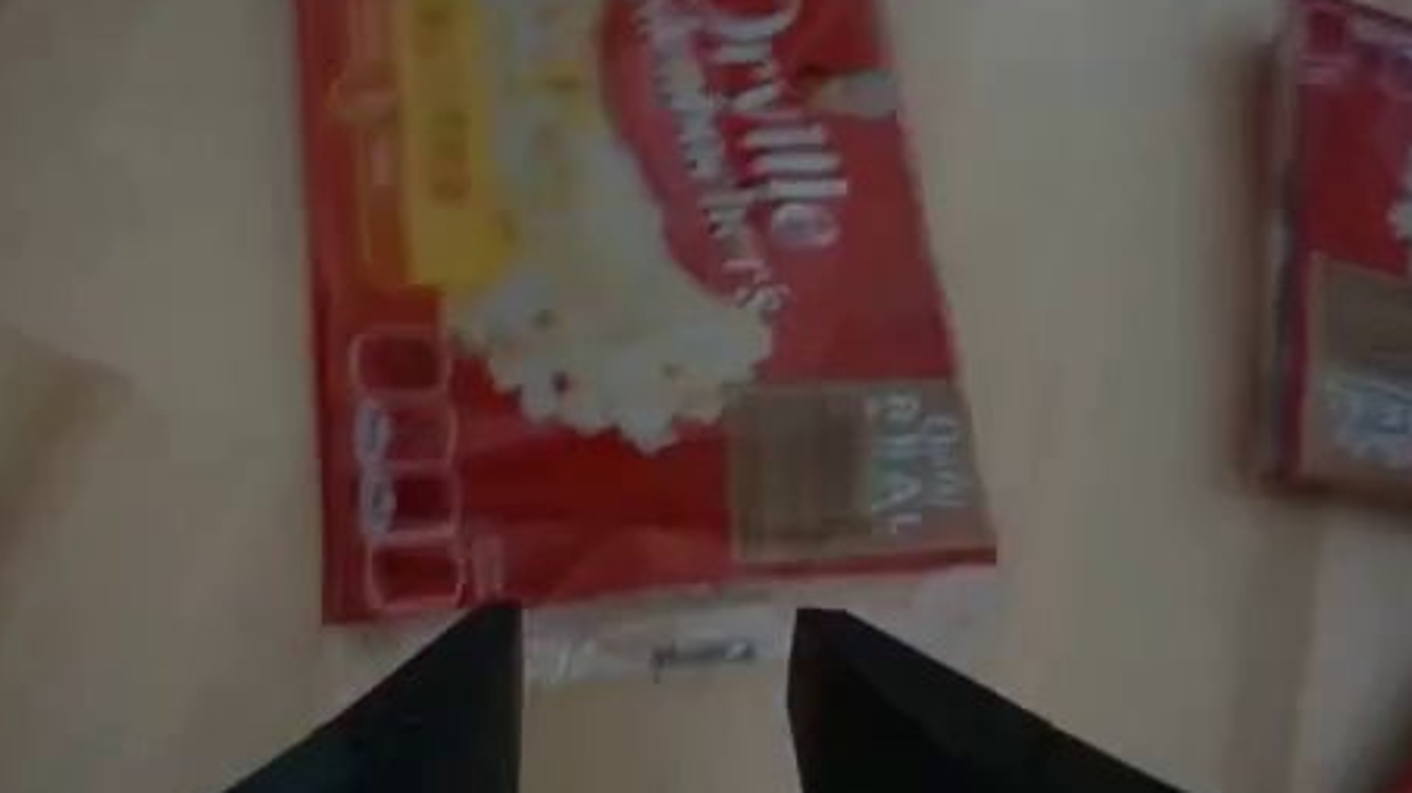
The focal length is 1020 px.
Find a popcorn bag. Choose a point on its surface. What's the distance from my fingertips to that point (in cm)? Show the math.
Where the fingertips would meet: at (672, 657), depth ≈ 11.0 cm
Popcorn bag: at (638, 391), depth ≈ 15.2 cm
Forward = object depth − fingertip depth = 15.2 − 11.0 = 4.2 cm
Right of the fingertips ≈ -0.1 cm
Down from the fingertips ≈ -3.2 cm
Total distance = √(forward² + right² + down²) = √(4.2² + (-0.1)² + (-3.2)²) = 5.3 cm
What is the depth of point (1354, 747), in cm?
18.3
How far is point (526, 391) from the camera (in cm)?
15.0
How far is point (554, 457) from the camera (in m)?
0.149
